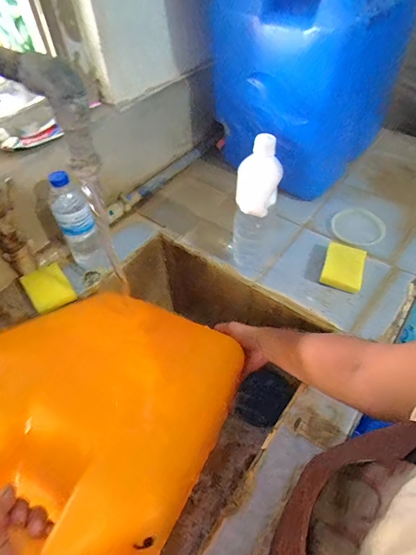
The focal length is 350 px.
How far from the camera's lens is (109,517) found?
1.008 feet

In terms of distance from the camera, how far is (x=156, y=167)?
86.5cm

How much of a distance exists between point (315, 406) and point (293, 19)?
692 millimetres

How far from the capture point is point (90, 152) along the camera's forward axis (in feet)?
1.090

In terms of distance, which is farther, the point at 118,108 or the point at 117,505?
the point at 118,108

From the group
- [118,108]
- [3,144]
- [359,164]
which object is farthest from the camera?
[359,164]

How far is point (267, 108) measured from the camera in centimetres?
72.1

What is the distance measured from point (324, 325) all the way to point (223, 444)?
0.345 m

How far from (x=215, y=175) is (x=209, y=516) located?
2.613 ft

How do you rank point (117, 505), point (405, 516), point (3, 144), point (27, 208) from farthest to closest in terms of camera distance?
point (27, 208), point (3, 144), point (117, 505), point (405, 516)

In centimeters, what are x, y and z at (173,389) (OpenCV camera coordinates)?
(-4.5, 14.7, 45.4)

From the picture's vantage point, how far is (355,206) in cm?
75.5

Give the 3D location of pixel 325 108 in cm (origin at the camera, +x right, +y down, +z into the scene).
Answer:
(24.9, -35.6, 73.2)

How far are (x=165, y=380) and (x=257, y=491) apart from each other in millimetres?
187

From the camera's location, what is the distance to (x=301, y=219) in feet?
2.585

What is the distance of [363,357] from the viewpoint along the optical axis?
0.414 metres

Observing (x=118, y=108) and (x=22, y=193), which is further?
(x=118, y=108)

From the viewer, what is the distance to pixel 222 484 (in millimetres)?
688

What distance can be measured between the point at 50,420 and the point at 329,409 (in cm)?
38.3

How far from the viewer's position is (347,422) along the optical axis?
501 millimetres

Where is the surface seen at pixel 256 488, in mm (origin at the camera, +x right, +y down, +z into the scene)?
(64, 277, 455)

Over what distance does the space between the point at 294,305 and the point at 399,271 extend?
22.8cm

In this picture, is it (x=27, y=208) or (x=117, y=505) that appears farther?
(x=27, y=208)
